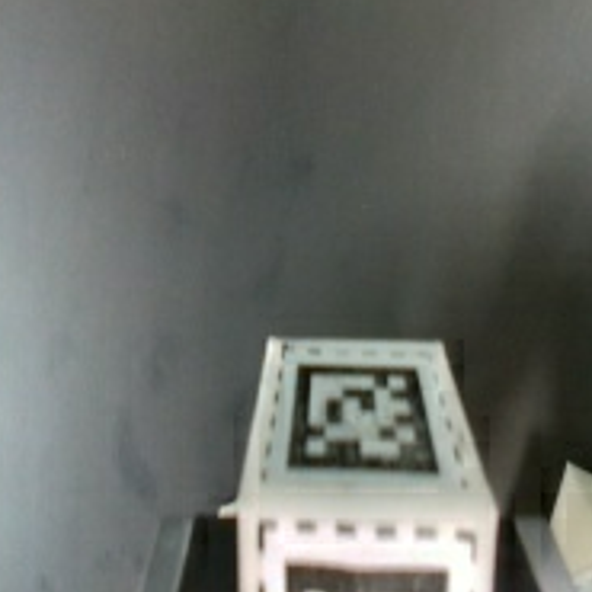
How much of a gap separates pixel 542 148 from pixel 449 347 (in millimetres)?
55

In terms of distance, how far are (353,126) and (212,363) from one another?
7.8cm

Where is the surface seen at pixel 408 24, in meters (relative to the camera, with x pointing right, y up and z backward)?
(0.040, 0.055, -0.179)

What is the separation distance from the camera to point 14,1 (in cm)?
18.4

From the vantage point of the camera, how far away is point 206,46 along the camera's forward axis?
0.184 meters

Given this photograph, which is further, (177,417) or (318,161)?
(177,417)

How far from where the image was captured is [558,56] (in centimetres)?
17.9

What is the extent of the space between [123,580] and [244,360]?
0.271 ft

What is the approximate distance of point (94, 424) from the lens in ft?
0.705

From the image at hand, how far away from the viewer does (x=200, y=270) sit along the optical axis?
0.200 meters

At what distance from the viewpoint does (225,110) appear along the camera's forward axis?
18.7 centimetres

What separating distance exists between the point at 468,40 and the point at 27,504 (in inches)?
8.26

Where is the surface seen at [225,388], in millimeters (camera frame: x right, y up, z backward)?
(-29, -21, -209)

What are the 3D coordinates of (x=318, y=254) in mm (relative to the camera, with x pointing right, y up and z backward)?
(9, 9, -197)

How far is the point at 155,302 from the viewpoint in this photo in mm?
203

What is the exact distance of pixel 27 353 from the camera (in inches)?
8.26

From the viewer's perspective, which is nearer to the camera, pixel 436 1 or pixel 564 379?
pixel 436 1

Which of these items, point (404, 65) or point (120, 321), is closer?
point (404, 65)

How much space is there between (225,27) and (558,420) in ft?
0.523

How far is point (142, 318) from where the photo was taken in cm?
20.5

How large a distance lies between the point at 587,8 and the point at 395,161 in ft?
0.241
